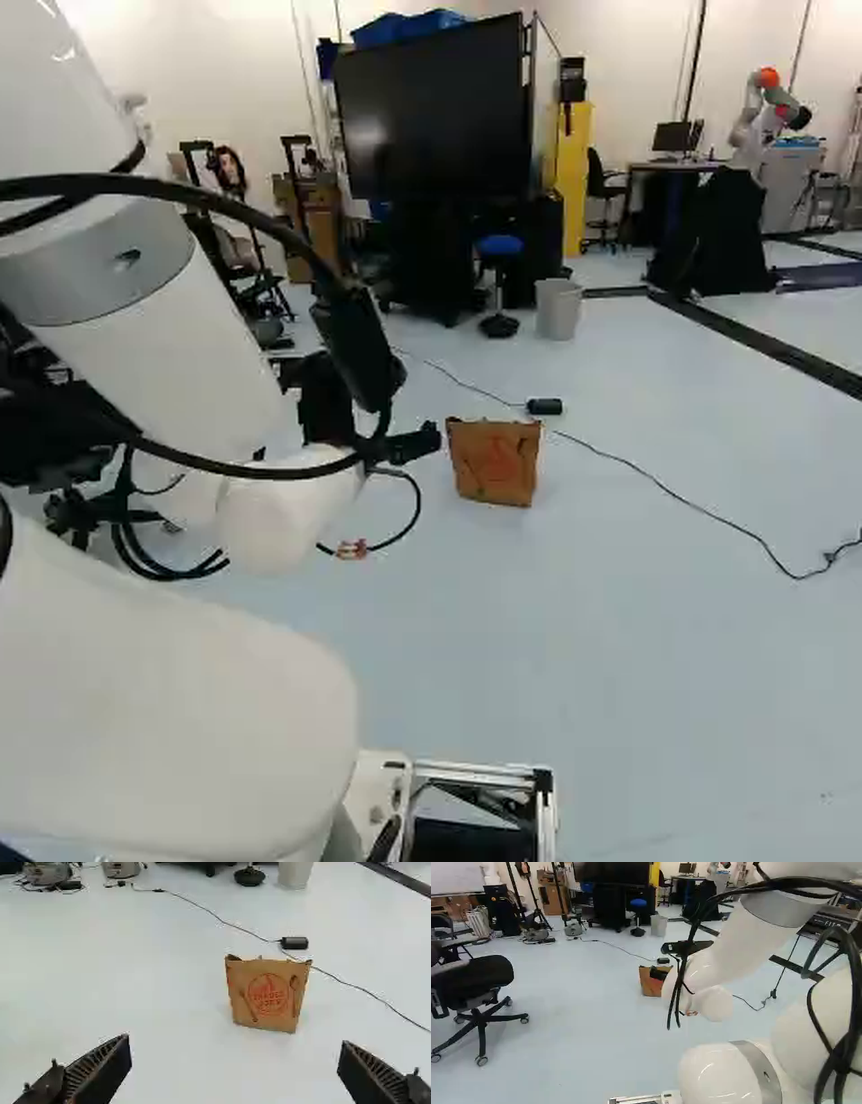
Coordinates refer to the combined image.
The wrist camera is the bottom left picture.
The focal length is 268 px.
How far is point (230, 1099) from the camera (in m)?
1.006
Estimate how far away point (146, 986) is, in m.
1.483
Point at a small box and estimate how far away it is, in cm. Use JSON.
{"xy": [294, 942], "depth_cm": 179.4}
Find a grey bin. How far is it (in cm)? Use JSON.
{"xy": [297, 863], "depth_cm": 243.3}
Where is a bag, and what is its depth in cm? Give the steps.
Location: (269, 994)
Edges: (229, 991), (303, 997)
Apparent size = sqrt((303 - 229)**2 + (997 - 991)**2) = 74 px
Physical size ~ 33.2 cm
Depth = focal length * physical size / apparent size = 268 * 33.2 / 74 = 120.2 cm
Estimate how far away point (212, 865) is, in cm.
276.1
